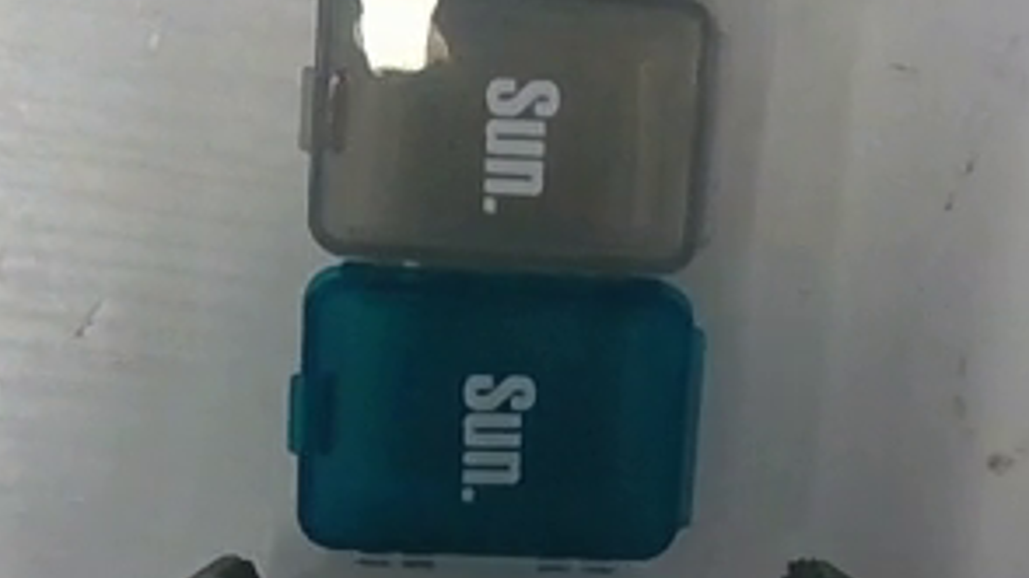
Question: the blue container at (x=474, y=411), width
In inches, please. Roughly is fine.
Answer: 1 inch.

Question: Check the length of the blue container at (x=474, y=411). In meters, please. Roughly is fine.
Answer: 0.04 meters.

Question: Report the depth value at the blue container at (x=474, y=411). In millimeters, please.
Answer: 134 millimeters.

